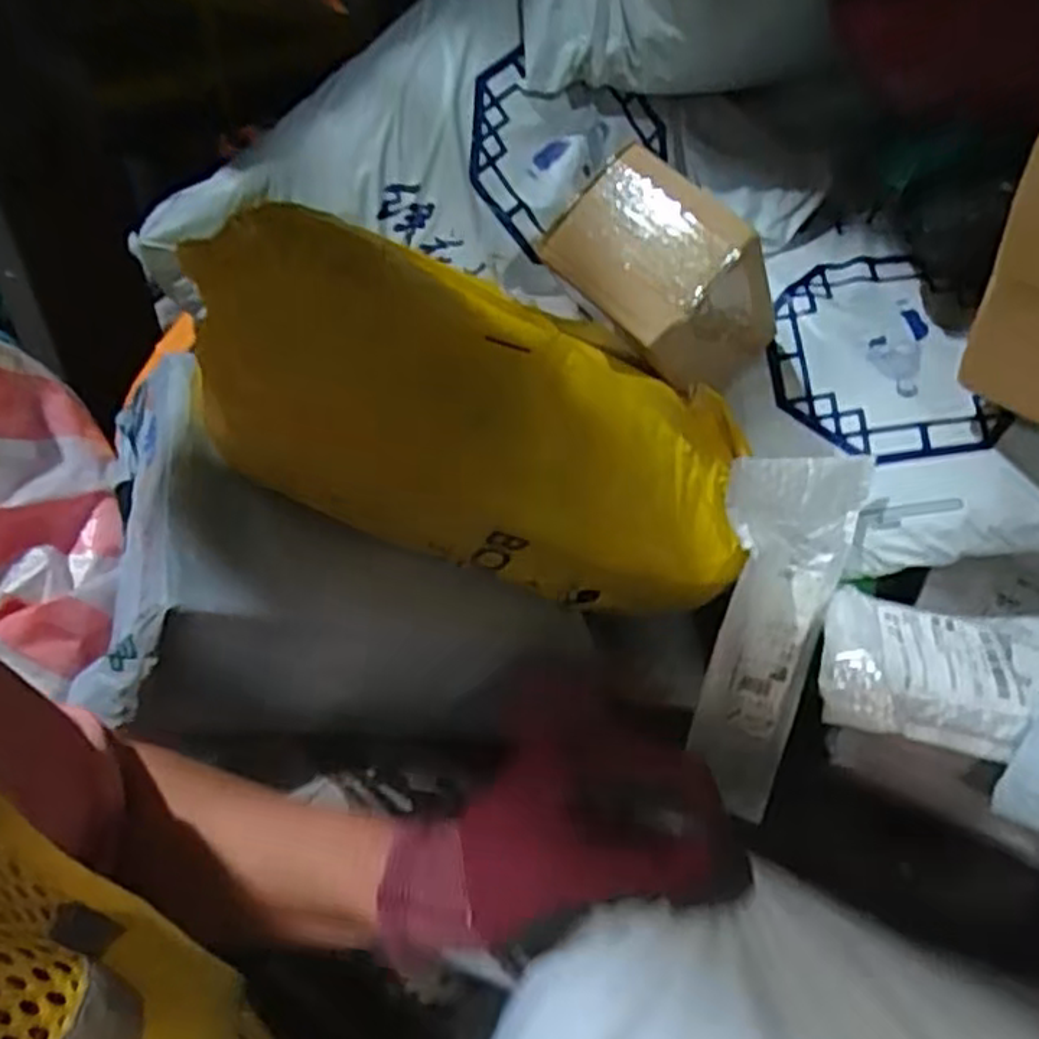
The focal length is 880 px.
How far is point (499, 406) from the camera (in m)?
0.532
